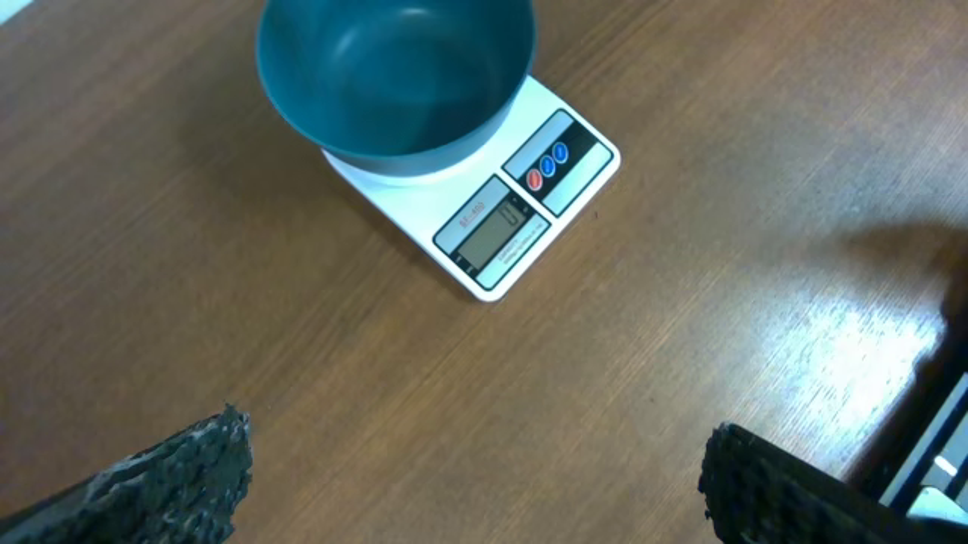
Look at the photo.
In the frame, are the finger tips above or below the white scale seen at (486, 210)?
below
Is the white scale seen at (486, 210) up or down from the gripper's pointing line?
down
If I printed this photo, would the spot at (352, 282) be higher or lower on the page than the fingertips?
higher
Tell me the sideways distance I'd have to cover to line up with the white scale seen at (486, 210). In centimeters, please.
right by 0.1 cm
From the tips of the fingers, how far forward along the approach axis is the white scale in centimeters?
approximately 26.3 cm
